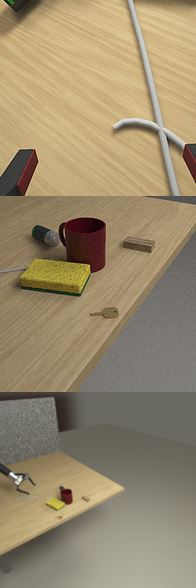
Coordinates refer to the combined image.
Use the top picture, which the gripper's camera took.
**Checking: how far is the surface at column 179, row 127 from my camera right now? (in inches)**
5.7 in or so.

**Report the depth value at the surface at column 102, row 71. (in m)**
About 0.176 m from the camera.

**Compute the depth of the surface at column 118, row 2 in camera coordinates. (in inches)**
The camera is 7.5 in from the surface at column 118, row 2.

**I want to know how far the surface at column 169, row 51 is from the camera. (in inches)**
6.4 in or so.

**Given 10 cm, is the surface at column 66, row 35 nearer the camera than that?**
No.

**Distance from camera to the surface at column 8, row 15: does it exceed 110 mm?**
Yes.

